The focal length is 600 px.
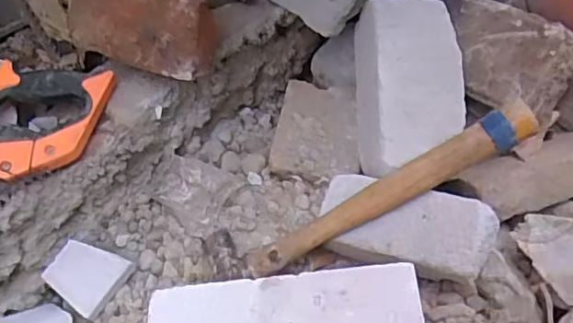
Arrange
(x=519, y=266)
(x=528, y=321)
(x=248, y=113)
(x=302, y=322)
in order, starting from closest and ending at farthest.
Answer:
1. (x=302, y=322)
2. (x=528, y=321)
3. (x=519, y=266)
4. (x=248, y=113)

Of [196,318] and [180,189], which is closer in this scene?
[196,318]

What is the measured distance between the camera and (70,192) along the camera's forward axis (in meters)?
0.61

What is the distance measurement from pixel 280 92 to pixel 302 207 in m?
0.18

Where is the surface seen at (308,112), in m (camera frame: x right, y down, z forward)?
(0.025, -0.056, 0.685)

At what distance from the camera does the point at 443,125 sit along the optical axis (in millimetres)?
627

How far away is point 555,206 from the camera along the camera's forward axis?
2.056 ft

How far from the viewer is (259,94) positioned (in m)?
0.76

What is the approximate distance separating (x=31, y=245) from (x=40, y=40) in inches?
8.99

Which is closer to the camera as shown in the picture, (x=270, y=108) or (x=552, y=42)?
(x=552, y=42)

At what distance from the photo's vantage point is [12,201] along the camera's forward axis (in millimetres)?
559

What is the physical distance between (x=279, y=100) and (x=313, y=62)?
2.59 inches

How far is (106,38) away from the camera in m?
0.60

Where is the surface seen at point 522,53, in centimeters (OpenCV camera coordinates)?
(24.6, -11.2, 62.7)

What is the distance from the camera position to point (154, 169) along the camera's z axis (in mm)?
678

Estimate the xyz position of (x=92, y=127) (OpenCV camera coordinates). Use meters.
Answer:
(-0.193, -0.034, 0.593)

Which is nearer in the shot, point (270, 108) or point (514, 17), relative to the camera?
point (514, 17)

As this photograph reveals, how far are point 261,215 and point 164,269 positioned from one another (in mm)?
116

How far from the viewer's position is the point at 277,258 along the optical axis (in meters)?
0.58

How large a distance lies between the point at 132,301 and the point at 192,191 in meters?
0.13

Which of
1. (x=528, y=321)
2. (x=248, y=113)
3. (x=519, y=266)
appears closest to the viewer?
(x=528, y=321)

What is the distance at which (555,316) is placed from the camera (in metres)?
0.58

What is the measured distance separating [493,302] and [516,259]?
6.8 centimetres
